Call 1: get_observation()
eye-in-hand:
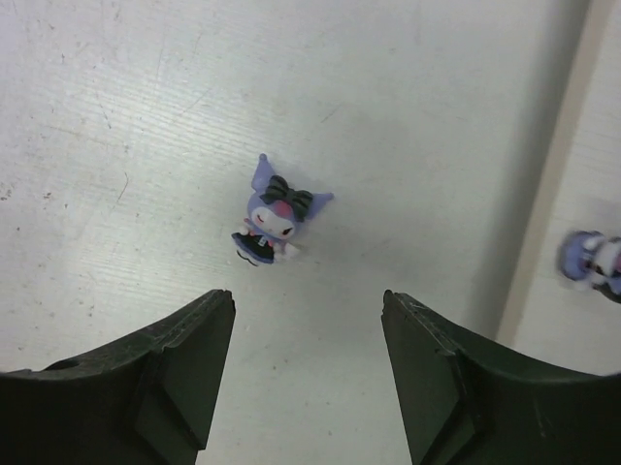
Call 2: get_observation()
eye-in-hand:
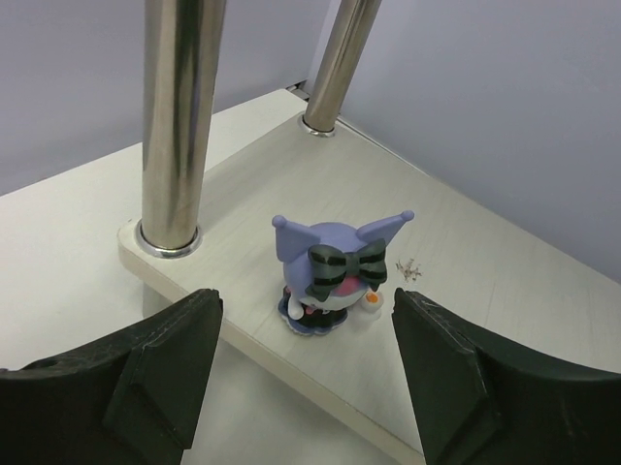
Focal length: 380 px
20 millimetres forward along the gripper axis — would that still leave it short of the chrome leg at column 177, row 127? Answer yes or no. Yes
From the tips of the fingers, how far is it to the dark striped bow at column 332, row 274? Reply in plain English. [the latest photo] From the fingertips, the distance to the dark striped bow at column 332, row 274 comes to 20 millimetres.
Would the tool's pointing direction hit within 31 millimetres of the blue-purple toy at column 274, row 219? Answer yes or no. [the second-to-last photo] No
